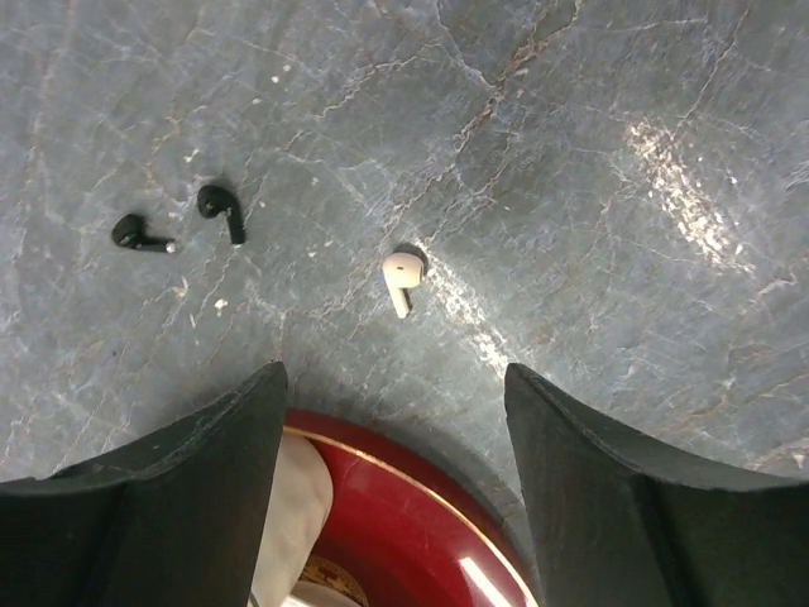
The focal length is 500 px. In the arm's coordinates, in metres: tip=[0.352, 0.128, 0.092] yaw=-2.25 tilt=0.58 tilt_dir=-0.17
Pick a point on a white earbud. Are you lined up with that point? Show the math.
White earbud: pixel (402, 268)
Spot straight below the gripper: (452, 288)
Gap right in the image ≈ -0.019 m
Gap up in the image ≈ 0.011 m
Image right, in the arm's axes = (cos(yaw), sin(yaw)) = (cos(-2.25), sin(-2.25)) = (-0.628, -0.778)
Image up, in the arm's axes = (-sin(yaw), cos(yaw)) = (0.778, -0.628)
Move = gap right × image right + gap up × image up = -0.019 × (-0.628, -0.778) + 0.011 × (0.778, -0.628) = (0.020, 0.008) m
Goal = tip + move = (0.352, 0.128) + (0.020, 0.008) = (0.372, 0.136) m
Length of the move = √(0.020² + 0.008²) = 0.022 m
Lined up (within 0.02 m)? 0.022 ≥ 0.02, so no
